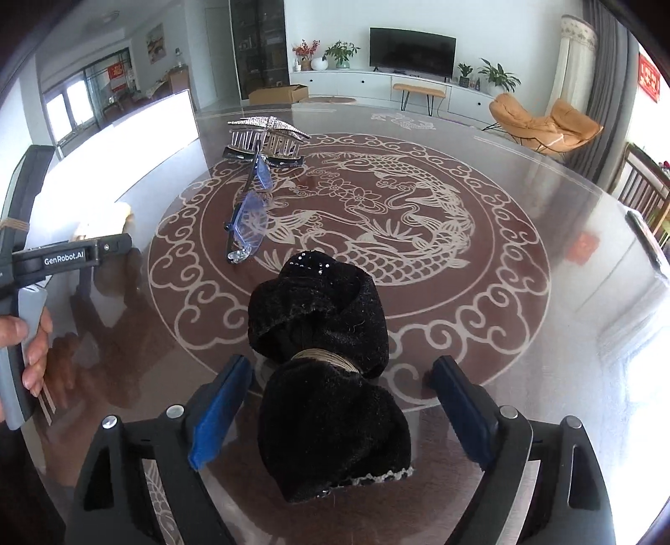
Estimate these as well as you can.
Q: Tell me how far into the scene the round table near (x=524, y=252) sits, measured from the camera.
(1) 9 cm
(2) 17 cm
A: (2)
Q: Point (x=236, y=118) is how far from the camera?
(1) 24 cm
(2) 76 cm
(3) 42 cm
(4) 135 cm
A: (3)
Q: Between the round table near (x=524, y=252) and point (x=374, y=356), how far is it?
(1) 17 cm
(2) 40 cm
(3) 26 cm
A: (1)
